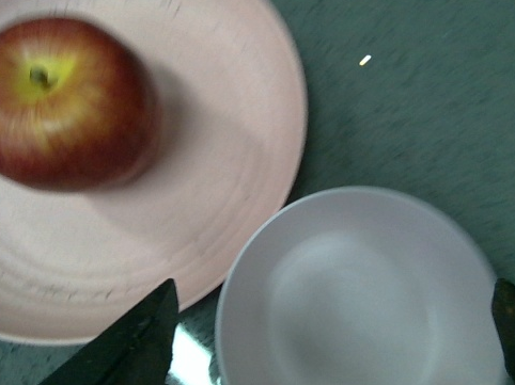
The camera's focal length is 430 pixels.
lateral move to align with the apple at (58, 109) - Left: 10 cm
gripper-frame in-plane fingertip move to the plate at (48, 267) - Left: 14 cm; down: 7 cm
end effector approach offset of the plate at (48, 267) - 10 cm
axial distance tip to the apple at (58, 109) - 9 cm
